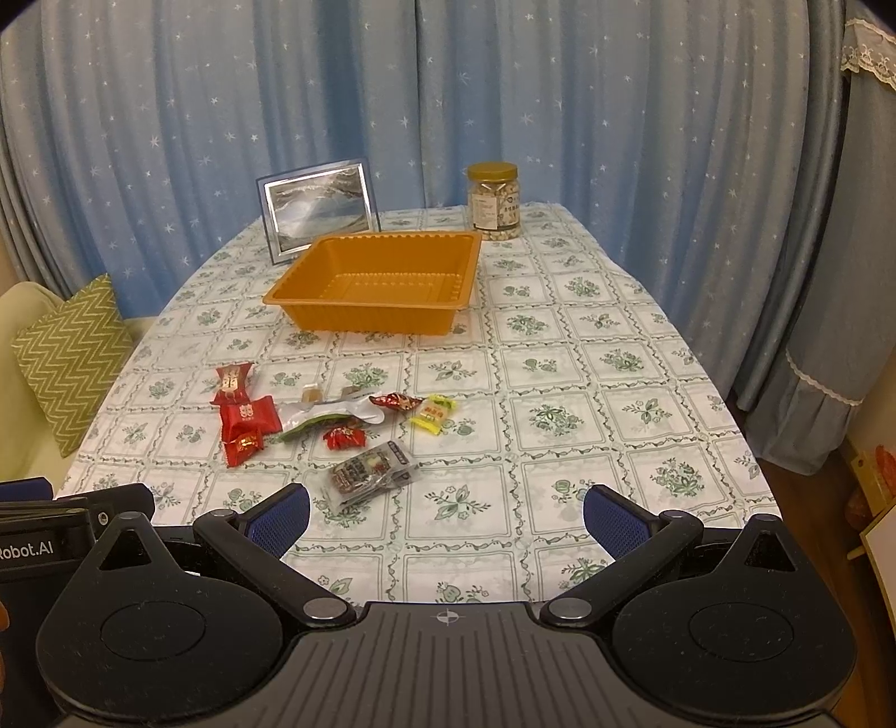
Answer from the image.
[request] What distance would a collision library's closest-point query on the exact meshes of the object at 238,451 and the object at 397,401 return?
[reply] Around 117mm
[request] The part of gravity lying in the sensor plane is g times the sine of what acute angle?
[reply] Around 51°
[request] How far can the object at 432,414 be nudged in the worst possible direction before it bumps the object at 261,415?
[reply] Around 139mm
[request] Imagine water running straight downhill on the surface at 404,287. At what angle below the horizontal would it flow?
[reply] Around 2°
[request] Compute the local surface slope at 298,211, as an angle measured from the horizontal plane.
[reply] Around 71°
